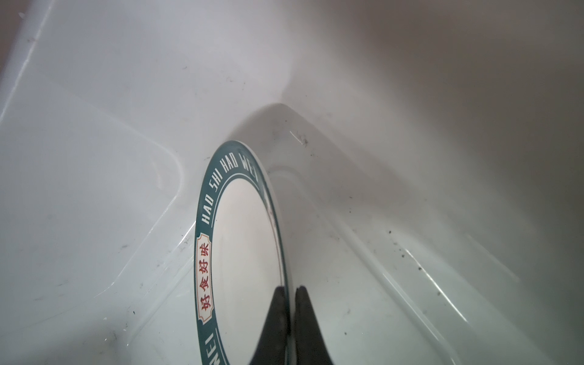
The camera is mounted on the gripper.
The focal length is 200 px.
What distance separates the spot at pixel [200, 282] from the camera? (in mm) 203 mm
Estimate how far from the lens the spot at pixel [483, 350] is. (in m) 0.115 m
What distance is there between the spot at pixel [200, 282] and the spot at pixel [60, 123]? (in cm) 15.8 cm
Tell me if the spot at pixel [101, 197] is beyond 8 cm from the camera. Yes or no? Yes
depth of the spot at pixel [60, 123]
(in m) 0.117 m
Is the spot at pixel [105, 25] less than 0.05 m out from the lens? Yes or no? No
